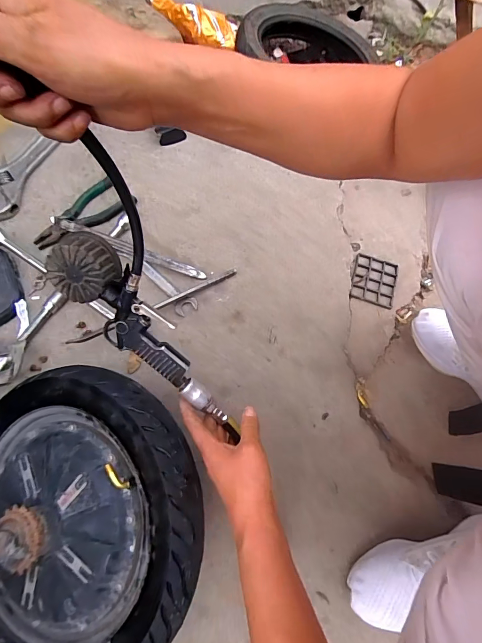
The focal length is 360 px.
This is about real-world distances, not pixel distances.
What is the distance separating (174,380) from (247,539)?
0.19 meters

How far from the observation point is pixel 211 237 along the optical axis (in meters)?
0.67

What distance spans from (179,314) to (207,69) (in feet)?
1.40

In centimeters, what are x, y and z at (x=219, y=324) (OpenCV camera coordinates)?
(-3.8, 0.6, 63.1)

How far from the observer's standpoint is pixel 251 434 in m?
0.37

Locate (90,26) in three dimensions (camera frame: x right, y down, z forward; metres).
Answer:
(-0.083, -0.164, 0.202)

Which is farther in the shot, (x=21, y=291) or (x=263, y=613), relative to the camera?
(x=21, y=291)

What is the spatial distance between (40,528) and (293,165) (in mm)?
446

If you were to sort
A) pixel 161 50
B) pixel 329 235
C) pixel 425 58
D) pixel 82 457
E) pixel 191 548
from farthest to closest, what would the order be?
pixel 425 58
pixel 329 235
pixel 82 457
pixel 191 548
pixel 161 50

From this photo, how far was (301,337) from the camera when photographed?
62.4cm

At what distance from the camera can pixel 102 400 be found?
0.41m

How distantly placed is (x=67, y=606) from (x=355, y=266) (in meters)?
0.65

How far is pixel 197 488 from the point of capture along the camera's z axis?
1.269ft

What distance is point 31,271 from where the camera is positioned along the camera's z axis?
63.0 centimetres

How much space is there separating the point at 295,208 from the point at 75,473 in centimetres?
56.7

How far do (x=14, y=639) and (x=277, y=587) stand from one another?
359 millimetres

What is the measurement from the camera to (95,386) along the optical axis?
16.32 inches

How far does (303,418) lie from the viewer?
0.58 metres

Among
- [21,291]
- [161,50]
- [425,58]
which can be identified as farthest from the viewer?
[425,58]

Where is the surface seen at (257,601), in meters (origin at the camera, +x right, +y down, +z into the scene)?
(0.013, 0.219, 0.276)

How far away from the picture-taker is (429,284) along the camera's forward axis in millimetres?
688

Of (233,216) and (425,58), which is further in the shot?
(425,58)

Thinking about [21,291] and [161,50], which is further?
[21,291]
